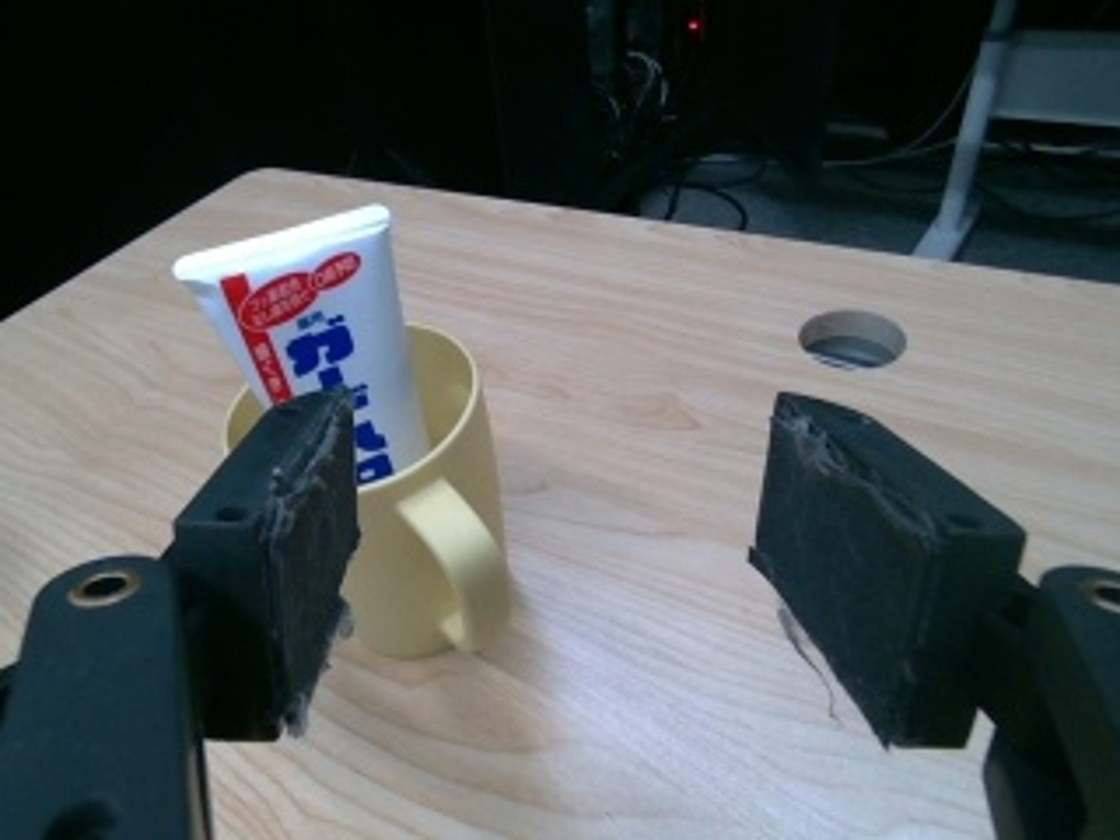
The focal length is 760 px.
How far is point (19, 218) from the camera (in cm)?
90.4
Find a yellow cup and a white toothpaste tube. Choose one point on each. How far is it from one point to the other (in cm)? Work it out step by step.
Yellow cup: at (425, 586), depth ≈ 25.2 cm
White toothpaste tube: at (292, 288), depth ≈ 21.3 cm
Offset in the image plane ≈ 9.8 cm
Depth offset = 25.2 - 21.3 = 3.9 cm
Straight-line distance = √(offset in the image plane² + depth offset²) = √(9.8² + 3.9²) = 10.5 cm
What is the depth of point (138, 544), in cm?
36.2
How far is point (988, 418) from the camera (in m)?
0.328
